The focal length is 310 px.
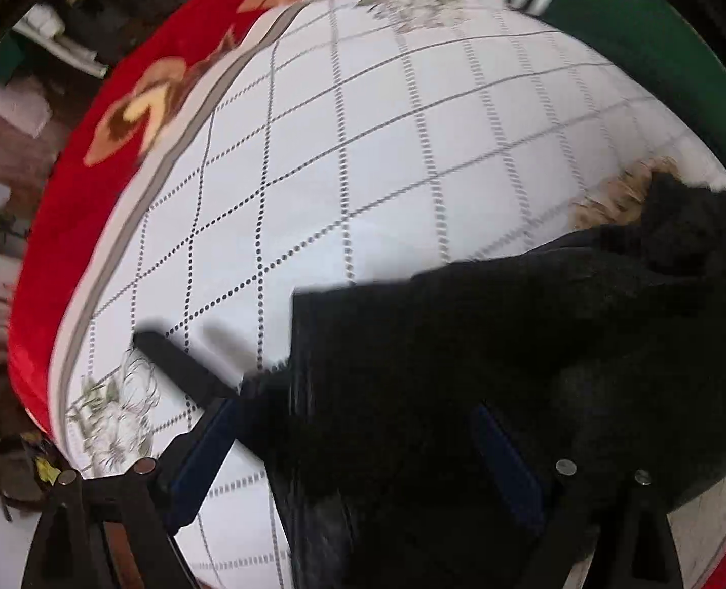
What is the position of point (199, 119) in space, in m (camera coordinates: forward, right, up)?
(0.251, -0.164, 0.183)

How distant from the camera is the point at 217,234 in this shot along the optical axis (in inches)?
8.90

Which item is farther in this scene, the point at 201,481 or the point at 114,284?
the point at 114,284

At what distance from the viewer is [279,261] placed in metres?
0.216

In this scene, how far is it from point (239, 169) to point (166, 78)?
0.725ft

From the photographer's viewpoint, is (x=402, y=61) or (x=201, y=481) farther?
(x=402, y=61)

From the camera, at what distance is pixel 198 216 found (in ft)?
0.758

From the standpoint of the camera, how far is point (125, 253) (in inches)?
9.24

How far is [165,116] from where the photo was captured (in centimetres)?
25.6

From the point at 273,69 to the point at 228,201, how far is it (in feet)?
0.527

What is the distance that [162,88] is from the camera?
260mm

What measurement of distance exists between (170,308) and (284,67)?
10.22 inches

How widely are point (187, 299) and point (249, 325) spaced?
6.2 cm

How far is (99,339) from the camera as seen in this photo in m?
0.224

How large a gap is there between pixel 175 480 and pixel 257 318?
15.4cm

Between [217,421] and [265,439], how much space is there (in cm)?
5.2

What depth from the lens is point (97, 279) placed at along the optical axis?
230mm

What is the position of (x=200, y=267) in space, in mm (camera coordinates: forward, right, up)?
(223, -128, 22)

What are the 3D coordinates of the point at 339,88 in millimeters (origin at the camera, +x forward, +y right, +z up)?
(239, -20, 189)

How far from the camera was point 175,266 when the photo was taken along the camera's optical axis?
0.742 ft
